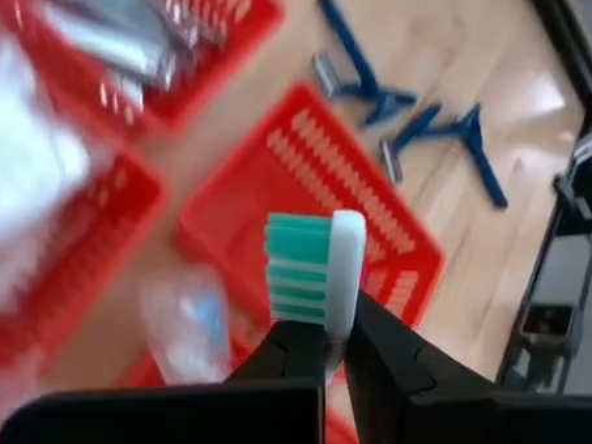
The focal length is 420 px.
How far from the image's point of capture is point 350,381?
8.9 centimetres

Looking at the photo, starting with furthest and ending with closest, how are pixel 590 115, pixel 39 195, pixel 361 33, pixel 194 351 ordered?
pixel 590 115, pixel 361 33, pixel 194 351, pixel 39 195

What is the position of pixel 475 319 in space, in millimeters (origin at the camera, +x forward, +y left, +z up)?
(389, -165, -90)

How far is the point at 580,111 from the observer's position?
2.095 feet

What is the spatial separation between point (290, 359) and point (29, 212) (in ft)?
0.389

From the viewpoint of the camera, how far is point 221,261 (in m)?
0.189

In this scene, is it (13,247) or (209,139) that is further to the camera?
(209,139)

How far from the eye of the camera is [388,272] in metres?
0.300

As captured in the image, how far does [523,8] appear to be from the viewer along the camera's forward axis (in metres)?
0.575

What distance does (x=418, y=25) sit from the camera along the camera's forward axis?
1.368 feet

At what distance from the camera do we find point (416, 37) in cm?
41.0

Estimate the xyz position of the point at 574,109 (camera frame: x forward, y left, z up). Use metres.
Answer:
(0.623, -0.411, 0.167)

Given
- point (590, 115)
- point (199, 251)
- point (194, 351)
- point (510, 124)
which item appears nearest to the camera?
point (194, 351)

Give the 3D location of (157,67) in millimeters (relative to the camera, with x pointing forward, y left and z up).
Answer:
(224, 73, 82)

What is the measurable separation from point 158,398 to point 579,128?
746 mm

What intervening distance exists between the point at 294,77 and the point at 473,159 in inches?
8.92

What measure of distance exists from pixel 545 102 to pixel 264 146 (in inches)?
18.54

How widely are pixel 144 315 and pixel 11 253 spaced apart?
73 mm

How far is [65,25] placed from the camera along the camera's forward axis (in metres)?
0.205

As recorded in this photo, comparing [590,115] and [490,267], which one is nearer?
[490,267]

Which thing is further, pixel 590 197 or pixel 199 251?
pixel 590 197

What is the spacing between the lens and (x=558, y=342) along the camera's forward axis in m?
0.382

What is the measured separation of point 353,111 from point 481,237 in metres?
0.190
